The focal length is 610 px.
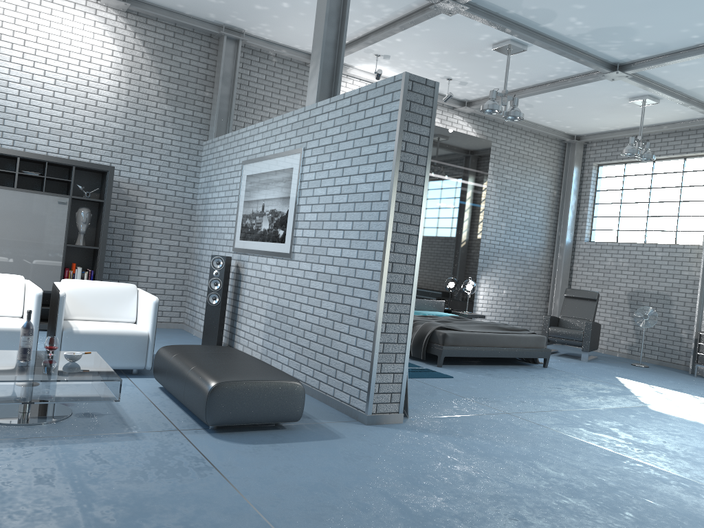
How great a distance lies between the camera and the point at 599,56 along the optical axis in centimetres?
754

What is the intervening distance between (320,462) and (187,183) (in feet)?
18.0

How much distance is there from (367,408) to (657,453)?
2.13m

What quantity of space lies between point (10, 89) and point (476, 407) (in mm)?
6131

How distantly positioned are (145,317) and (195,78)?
4.03 m

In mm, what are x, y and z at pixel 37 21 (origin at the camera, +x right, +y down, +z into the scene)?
(-3620, -2790, 7018)

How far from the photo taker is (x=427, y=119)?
4.41 m

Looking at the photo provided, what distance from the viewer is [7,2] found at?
6.85m

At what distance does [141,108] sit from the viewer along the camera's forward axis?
25.2 feet

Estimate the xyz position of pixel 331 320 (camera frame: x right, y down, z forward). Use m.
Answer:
(-0.17, 0.45, 4.84)

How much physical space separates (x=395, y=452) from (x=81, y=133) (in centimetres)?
573

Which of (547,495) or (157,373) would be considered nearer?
(547,495)

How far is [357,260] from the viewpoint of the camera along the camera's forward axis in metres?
4.59

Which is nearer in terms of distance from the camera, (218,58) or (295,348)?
(295,348)

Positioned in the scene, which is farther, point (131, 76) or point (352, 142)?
point (131, 76)

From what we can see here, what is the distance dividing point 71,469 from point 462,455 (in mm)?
2234

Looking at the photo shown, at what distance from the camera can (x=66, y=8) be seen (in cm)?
716

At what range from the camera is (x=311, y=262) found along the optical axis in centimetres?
521

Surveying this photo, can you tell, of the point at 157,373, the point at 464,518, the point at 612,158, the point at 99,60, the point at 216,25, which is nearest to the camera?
the point at 464,518

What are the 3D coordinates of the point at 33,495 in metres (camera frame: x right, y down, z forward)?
(-1.34, 0.98, 2.57)

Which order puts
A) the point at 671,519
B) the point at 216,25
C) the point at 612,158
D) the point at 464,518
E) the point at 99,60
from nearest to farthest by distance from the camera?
the point at 464,518
the point at 671,519
the point at 99,60
the point at 216,25
the point at 612,158

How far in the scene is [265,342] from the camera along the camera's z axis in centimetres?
587

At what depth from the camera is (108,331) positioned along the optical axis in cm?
487
